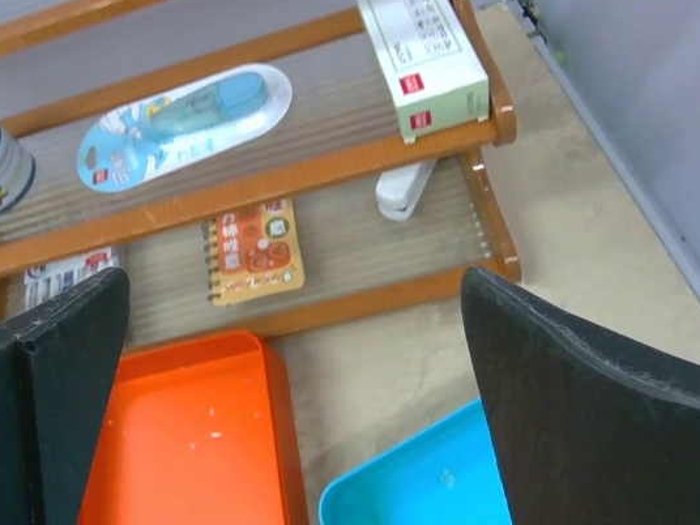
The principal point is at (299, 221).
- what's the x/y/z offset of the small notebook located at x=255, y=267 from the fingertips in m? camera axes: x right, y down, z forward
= (-0.036, 0.025, 0.341)
